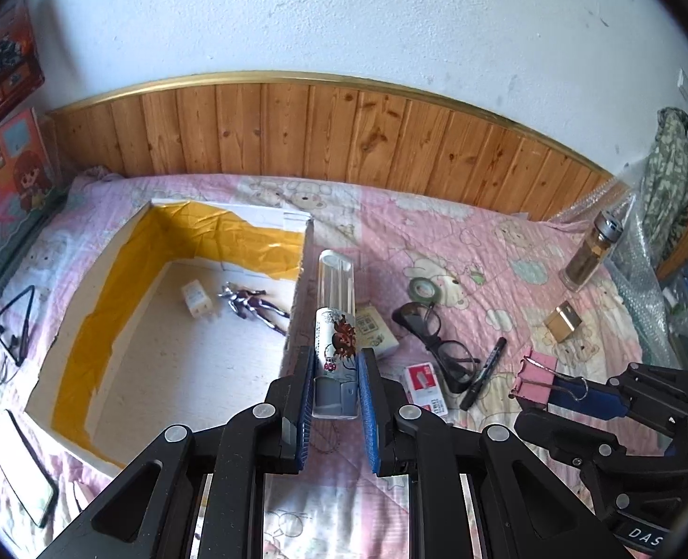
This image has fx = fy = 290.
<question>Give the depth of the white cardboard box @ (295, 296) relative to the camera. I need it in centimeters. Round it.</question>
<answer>Depth: 24 centimeters.</answer>
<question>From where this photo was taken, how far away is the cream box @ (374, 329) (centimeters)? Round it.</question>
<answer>Maybe 34 centimeters.</answer>
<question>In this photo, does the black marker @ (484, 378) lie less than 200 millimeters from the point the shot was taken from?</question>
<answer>Nope.</answer>
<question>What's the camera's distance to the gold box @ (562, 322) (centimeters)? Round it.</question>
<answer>Estimated at 38 centimeters.</answer>
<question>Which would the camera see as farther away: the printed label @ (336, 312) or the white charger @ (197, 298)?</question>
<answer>The white charger is the more distant one.</answer>
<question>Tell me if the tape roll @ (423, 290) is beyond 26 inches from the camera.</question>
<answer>Nope.</answer>
